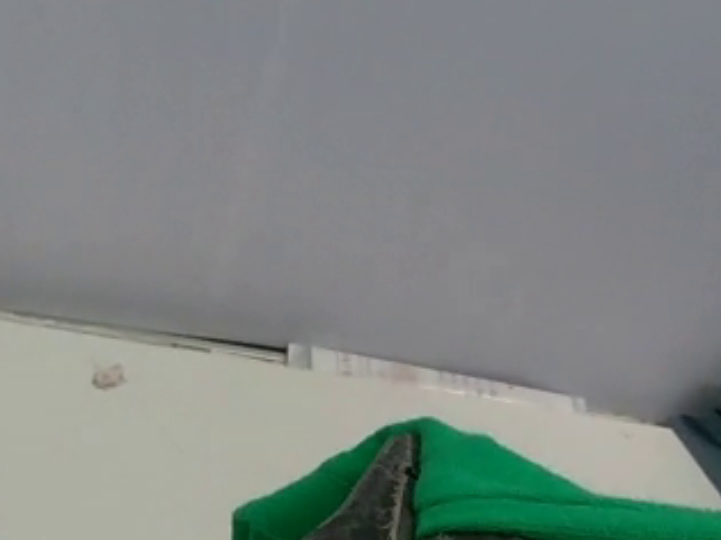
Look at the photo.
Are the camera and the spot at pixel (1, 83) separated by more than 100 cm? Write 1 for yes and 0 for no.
0
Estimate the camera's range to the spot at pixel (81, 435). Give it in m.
I'd estimate 0.706 m.
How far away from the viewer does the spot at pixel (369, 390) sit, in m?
Around 0.846 m.
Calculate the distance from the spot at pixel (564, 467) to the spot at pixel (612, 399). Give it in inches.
6.2 in or so.
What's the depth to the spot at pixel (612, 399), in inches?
Roughly 37.8 in.
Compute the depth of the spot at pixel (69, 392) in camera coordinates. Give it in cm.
The depth is 74.0 cm.
